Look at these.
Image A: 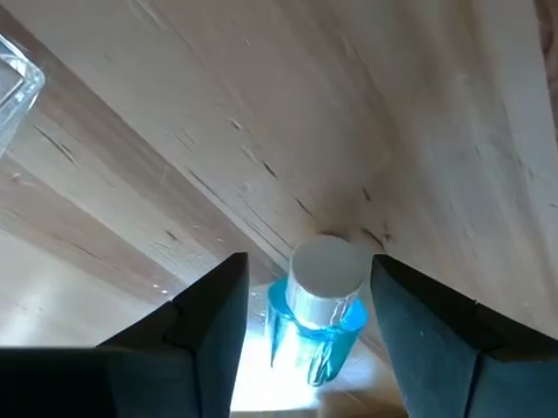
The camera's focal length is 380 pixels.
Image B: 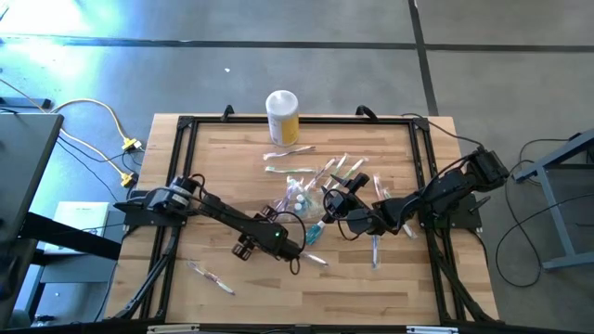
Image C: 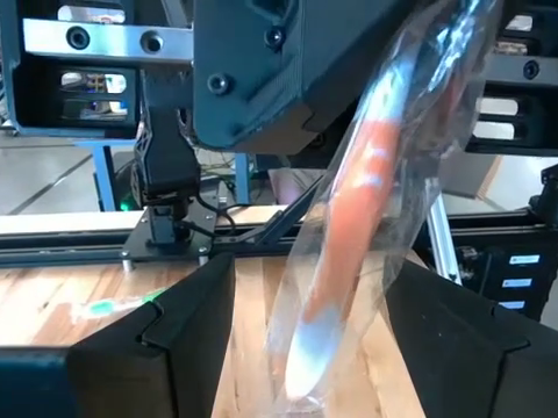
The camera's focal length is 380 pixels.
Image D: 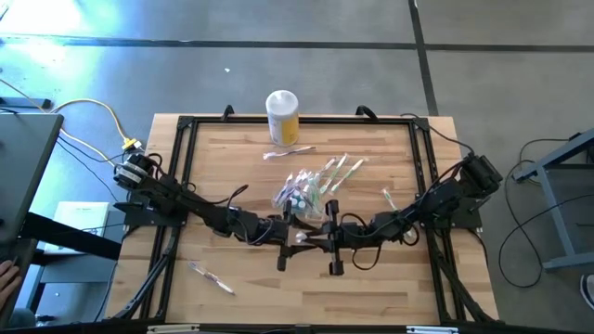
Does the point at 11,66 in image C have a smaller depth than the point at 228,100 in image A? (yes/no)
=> No
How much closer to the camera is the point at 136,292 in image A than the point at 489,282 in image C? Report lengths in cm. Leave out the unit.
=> 43.4
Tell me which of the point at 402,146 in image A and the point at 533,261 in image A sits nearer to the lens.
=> point at 402,146 in image A
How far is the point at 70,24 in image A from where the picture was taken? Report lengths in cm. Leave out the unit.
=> 6.6
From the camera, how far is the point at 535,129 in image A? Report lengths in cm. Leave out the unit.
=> 7.6
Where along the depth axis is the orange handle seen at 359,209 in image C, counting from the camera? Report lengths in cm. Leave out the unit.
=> 8.1
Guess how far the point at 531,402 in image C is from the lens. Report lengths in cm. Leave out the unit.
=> 5.4
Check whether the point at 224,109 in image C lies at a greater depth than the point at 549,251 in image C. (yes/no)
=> No
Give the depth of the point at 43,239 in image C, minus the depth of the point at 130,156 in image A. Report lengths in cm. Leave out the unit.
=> 48.9
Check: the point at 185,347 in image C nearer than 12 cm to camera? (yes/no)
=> Yes
